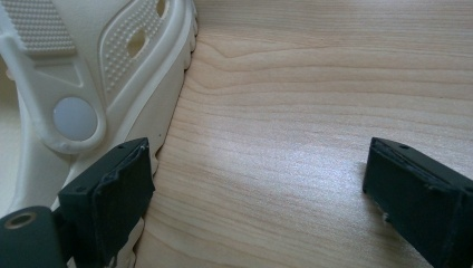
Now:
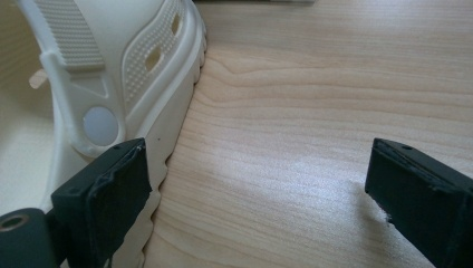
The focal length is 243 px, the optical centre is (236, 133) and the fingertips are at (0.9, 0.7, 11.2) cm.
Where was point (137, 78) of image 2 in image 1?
[119, 64]
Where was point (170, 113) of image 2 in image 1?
[158, 102]
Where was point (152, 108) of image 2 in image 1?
[137, 98]
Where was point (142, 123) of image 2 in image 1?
[126, 114]
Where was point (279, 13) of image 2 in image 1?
out of view
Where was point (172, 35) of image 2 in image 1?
[157, 17]
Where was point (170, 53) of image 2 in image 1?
[155, 36]
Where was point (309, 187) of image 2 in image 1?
[309, 178]
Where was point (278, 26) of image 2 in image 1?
[274, 4]
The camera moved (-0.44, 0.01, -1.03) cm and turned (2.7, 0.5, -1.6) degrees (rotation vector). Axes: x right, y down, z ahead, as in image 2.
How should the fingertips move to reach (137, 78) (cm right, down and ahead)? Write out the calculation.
In image 1: (119, 64)
Lens distortion: small
With the camera's turn undone = (119, 64) rotated by (-2.7, -0.5, 1.6) degrees = (120, 73)
Shift in x = 120 - 137 = -17 px
Pixels from centre = 120 - 236 = -116 px
Depth = (focal length * move right - pixels from centre * move ahead) / shift = (243 * (-0.44) - (-116) * (-1.03)) / (-17) = (-106.92 - 119.48) / (-17) = -226.4 / (-17) = 13.3 cm
Right of the camera = (x - centre x) * depth / focal length = (137 - 236) * 13.3 / 243 = -5.4 cm
Down from the camera = (y - centre y) * depth / focal length = (78 - 133) * 13.3 / 243 = -3.0 cm
Offset = (right, down, depth) - fingertips = (-5.4, -3.0, 13.3) - (0.9, 0.7, 11.2) = (-6.3, -3.7, 2.1) cm
Between the fingers? no
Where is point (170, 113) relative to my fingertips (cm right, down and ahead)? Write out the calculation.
In image 1: (158, 102)
Lens distortion: small
With the camera's turn undone = (158, 102) rotated by (-2.7, -0.5, 1.6) degrees = (157, 111)
Shift in x = 157 - 170 = -13 px
Pixels from centre = 157 - 236 = -79 px
Depth = (focal length * move right - pixels from centre * move ahead) / shift = (243 * (-0.44) - (-79) * (-1.03)) / (-13) = (-106.92 - 81.37) / (-13) = -188.29 / (-13) = 14.5 cm
Right of the camera = (x - centre x) * depth / focal length = (170 - 236) * 14.5 / 243 = -3.9 cm
Down from the camera = (y - centre y) * depth / focal length = (113 - 133) * 14.5 / 243 = -1.2 cm
Offset = (right, down, depth) - fingertips = (-3.9, -1.2, 14.5) - (0.9, 0.7, 11.2) = (-4.8, -1.9, 3.3) cm
Between the fingers? no
